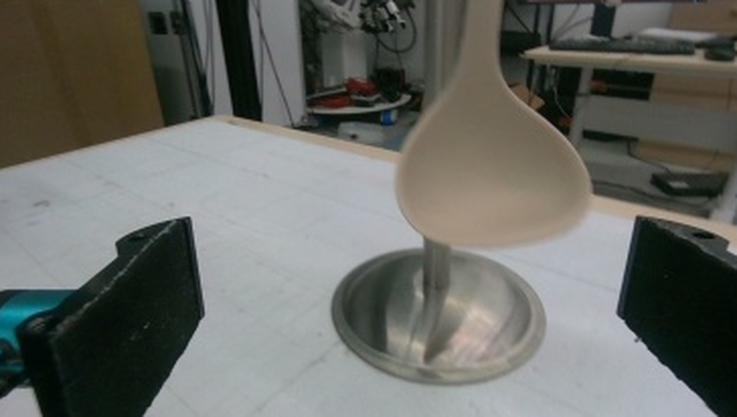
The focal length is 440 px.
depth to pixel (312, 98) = 327.2 cm
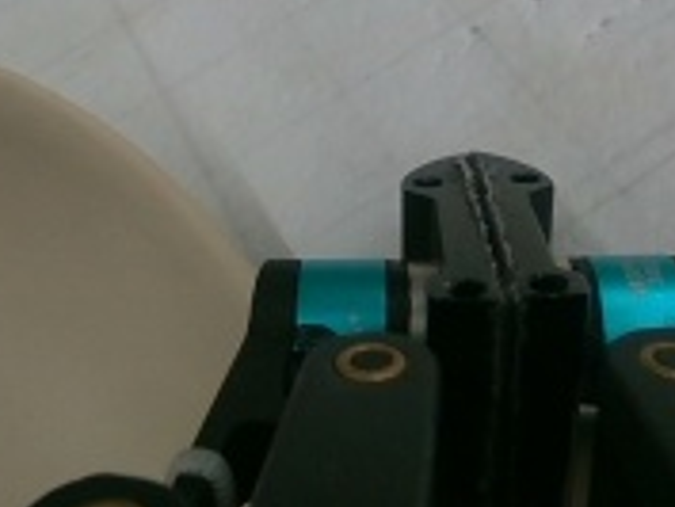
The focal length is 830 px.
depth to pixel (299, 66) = 13.3 cm
